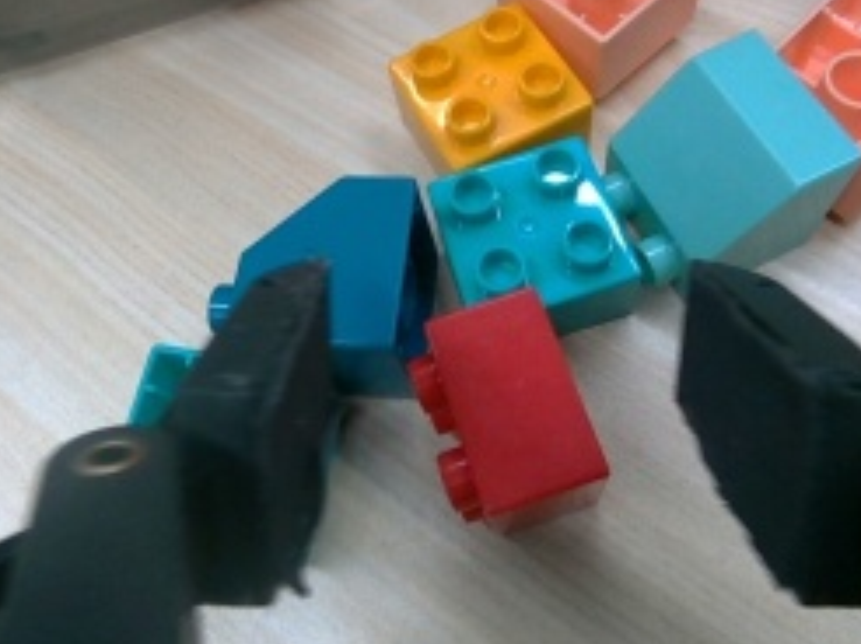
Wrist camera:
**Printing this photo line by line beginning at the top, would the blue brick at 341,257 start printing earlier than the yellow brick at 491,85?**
No

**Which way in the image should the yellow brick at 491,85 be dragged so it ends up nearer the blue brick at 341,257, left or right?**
Left

